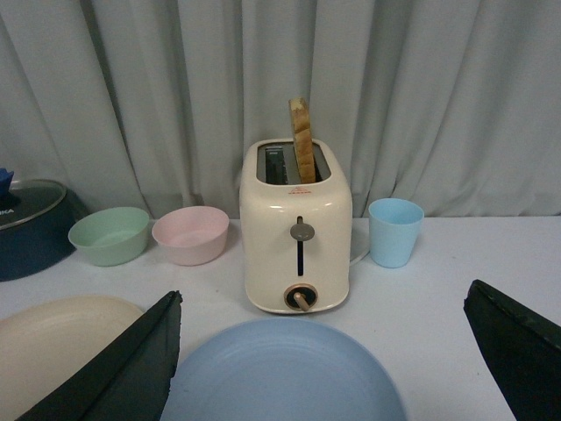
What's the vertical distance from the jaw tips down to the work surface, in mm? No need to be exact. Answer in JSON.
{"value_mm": 262}

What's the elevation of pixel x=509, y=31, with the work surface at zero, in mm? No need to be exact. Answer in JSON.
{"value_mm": 298}

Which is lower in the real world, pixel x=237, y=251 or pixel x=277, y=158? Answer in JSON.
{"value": "pixel x=237, y=251"}

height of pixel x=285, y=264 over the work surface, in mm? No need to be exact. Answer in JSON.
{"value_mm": 89}

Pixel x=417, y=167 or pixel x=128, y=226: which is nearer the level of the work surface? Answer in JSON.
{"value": "pixel x=128, y=226"}

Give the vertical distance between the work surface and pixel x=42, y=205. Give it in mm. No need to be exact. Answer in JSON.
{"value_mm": 90}

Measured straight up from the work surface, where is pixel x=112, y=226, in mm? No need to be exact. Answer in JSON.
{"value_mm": 20}

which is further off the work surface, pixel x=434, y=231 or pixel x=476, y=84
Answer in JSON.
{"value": "pixel x=476, y=84"}

